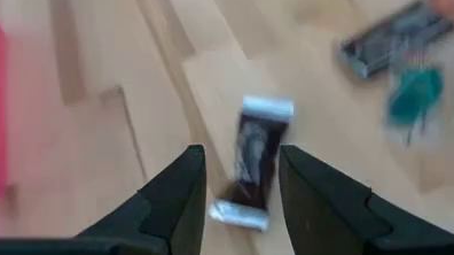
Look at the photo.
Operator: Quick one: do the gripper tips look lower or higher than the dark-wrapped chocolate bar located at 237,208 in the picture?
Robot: Higher.
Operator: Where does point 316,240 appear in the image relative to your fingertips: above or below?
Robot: Below.
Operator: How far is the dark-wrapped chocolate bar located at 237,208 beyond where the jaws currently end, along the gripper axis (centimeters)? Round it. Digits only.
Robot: 6
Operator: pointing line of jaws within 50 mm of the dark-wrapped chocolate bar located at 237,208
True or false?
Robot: False.
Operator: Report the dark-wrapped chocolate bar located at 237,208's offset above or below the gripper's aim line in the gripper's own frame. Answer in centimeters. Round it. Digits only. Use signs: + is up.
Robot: -6
